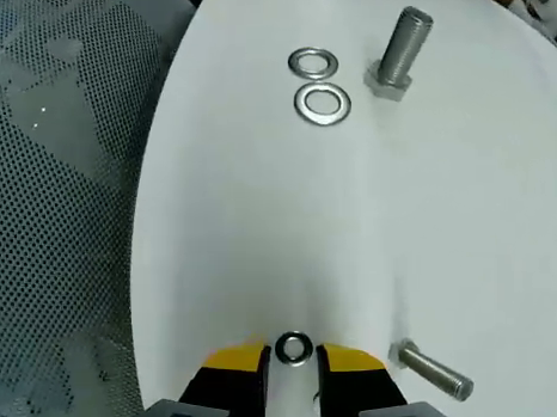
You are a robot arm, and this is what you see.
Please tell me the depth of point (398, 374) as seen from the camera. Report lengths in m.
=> About 0.112 metres from the camera.
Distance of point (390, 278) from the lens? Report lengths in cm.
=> About 12.7 centimetres.
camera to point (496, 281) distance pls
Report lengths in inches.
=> The depth is 4.8 inches.
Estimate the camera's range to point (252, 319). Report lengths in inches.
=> Estimated at 4.9 inches.
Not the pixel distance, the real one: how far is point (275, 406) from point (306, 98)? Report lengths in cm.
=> roughly 19.2 centimetres
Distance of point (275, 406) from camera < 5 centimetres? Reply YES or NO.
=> NO
